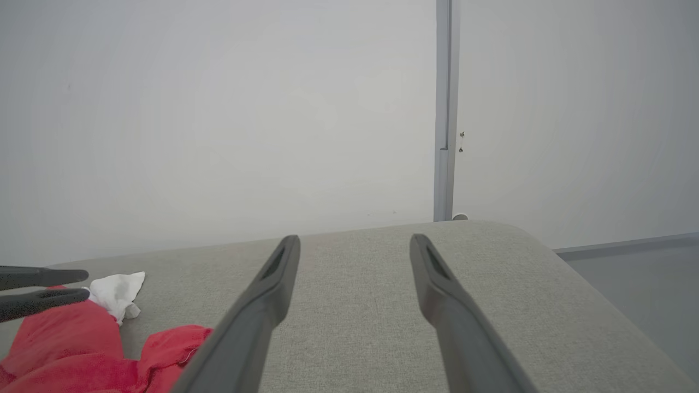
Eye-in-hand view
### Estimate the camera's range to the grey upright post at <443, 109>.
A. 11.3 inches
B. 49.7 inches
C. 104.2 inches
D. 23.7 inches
D

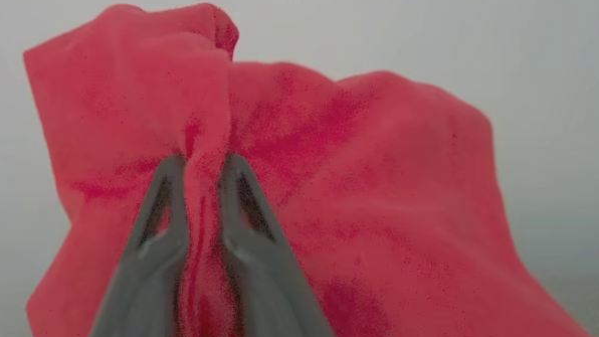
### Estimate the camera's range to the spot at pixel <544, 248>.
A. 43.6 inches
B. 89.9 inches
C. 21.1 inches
C

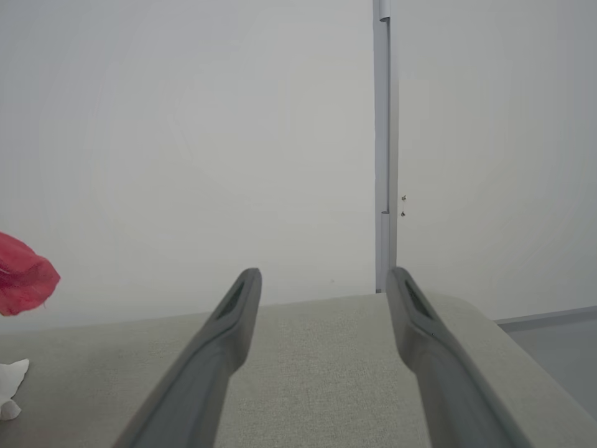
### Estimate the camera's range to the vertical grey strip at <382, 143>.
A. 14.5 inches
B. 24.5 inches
B

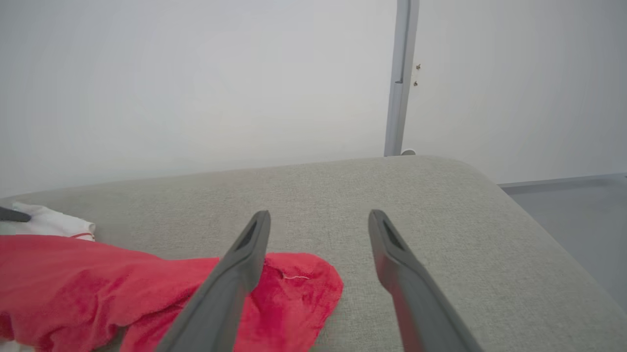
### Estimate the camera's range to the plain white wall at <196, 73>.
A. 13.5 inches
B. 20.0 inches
B

